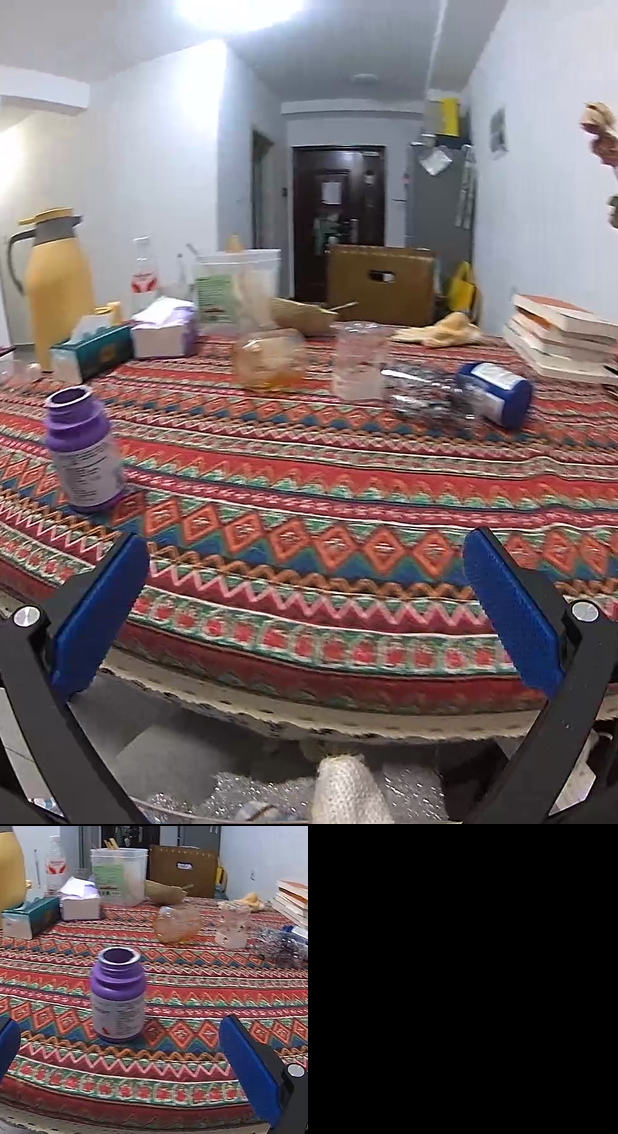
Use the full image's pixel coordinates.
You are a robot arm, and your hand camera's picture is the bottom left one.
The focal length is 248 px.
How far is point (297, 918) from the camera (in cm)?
65.5
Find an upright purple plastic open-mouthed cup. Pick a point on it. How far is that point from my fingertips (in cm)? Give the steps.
Where the fingertips would meet: at (117, 1014), depth: about 13.1 cm
Upright purple plastic open-mouthed cup: at (119, 997), depth: about 24.3 cm
Ahead = object depth - fingertip depth = 24.3 - 13.1 = 11.2 cm
Right of the fingertips: about 0.1 cm
Down from the fingertips: about 1.3 cm
Straight-line distance = sqrt(ahead^2 + right^2 + down^2) = sqrt(11.2^2 + 0.1^2 + 1.3^2) = 11.3 cm
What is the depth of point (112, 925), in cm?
60.6
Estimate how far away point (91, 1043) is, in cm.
27.1
